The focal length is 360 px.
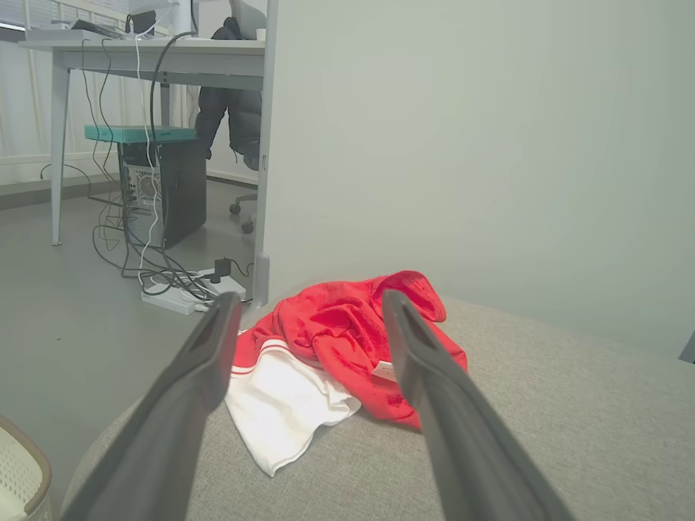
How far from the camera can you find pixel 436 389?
2.86 inches

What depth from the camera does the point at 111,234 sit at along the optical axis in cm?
155.3

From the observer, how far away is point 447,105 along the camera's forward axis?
73.5cm

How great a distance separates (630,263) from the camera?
2.340 ft

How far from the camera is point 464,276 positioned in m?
0.821

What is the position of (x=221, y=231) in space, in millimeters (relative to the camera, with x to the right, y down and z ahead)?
(-672, -156, 1863)

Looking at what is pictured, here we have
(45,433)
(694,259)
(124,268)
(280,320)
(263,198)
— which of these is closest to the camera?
(280,320)

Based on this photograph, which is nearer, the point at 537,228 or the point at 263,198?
the point at 537,228

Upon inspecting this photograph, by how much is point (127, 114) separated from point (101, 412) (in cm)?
211.8

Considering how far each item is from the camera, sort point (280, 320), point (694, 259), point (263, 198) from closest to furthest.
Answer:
point (280, 320) < point (694, 259) < point (263, 198)

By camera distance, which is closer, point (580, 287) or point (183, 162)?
point (580, 287)

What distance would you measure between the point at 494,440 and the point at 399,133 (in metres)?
0.780

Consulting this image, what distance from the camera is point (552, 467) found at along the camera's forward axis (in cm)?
26.9

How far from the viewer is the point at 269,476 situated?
0.240 metres

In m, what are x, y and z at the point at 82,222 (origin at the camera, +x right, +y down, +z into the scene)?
(-1.306, -0.191, 1.651)

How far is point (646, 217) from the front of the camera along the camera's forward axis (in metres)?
0.685

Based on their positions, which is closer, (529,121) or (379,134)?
(529,121)

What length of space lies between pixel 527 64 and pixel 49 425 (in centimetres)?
112.7

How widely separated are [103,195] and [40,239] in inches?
33.92

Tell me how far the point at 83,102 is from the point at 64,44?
1170 mm

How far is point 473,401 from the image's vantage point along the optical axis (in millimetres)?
69

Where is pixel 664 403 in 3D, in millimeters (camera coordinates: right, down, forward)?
(316, 142, 360)

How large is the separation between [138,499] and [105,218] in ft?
6.933
